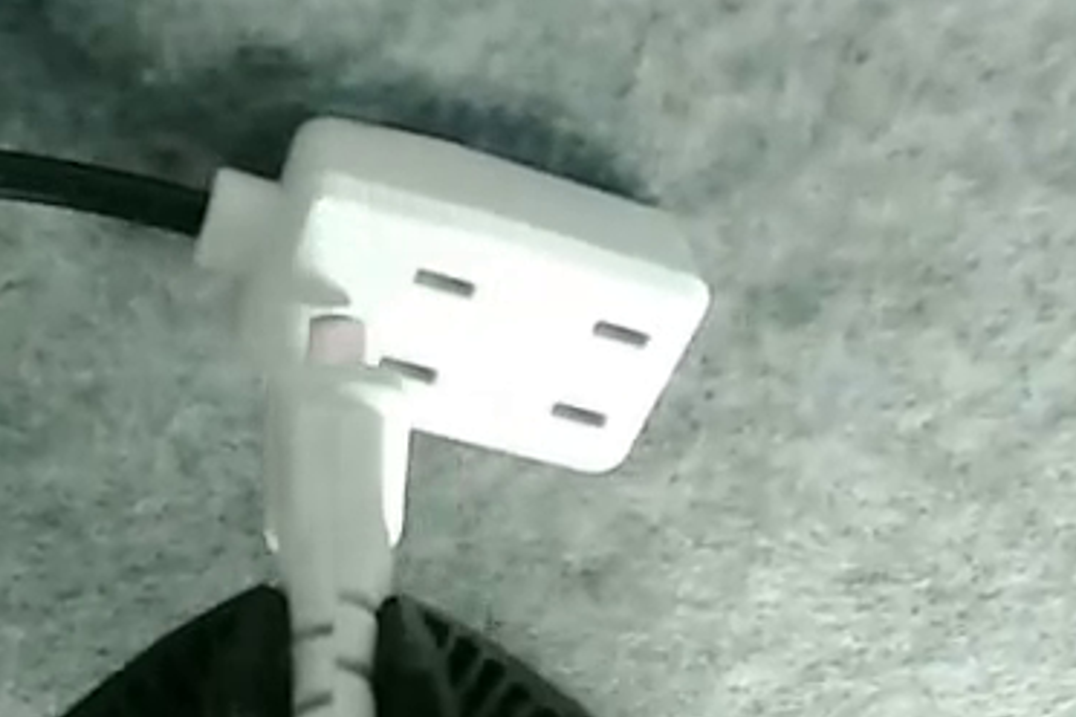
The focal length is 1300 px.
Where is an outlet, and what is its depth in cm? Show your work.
Position in the image: (527, 305)
Opposite edges: (209, 214), (675, 363)
Apparent span = √((675 − 209)² + (363 − 214)²) = 489 px
Actual span ≈ 5.5 cm
Distance from the camera = focal length × actual span / apparent span = 1300 × 5.5 / 489 = 14.6 cm
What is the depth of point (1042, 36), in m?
0.15
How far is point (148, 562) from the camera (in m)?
0.19
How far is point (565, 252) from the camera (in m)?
0.14
